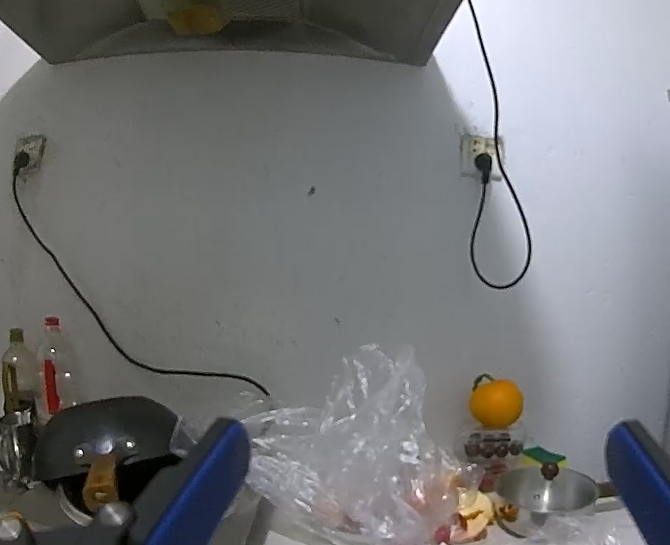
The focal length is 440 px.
the point at (579, 491) depth = 20.7 inches
the steel pot located at (544, 490) depth = 20.4 inches
the large orange located at (496, 401) depth = 26.6 inches
the wok located at (109, 440) depth = 19.7 inches
the point at (633, 434) depth = 3.3 inches
the point at (512, 128) depth = 32.8 inches
the point at (303, 303) observed depth = 31.5 inches
